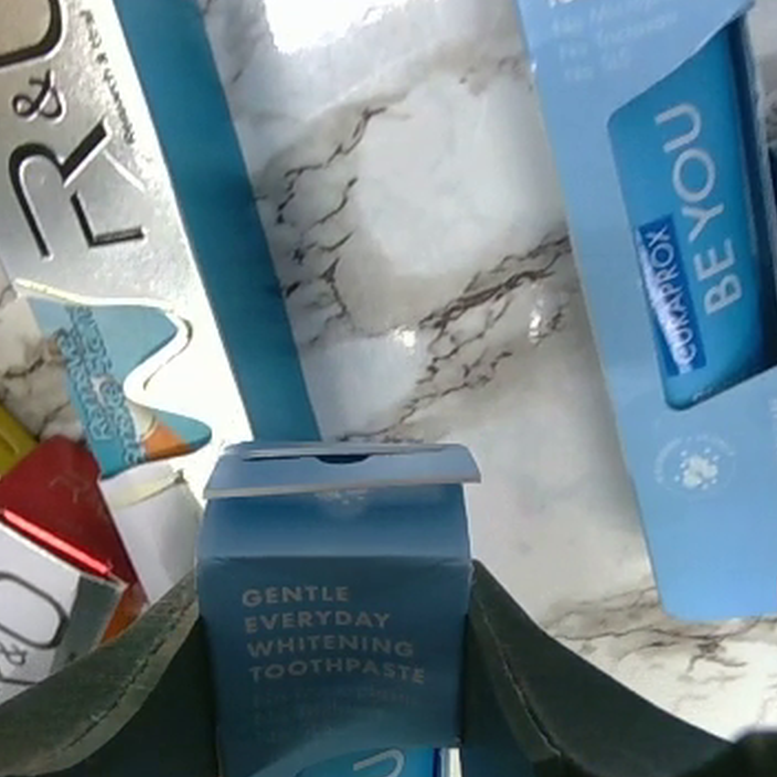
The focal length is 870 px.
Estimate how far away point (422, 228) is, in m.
0.203
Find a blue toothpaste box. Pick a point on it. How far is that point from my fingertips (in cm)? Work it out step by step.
Where the fingertips would meet: pixel (341, 581), depth ≈ 14.9 cm
Blue toothpaste box: pixel (632, 18), depth ≈ 14.4 cm
Ahead = object depth - fingertip depth = 14.4 - 14.9 = -0.5 cm
Right of the fingertips ≈ 4.9 cm
Down from the fingertips ≈ -9.4 cm
Straight-line distance = sqrt(ahead^2 + right^2 + down^2) = sqrt((-0.5)^2 + 4.9^2 + (-9.4)^2) = 10.6 cm
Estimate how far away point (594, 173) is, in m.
0.158
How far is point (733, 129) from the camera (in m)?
0.162
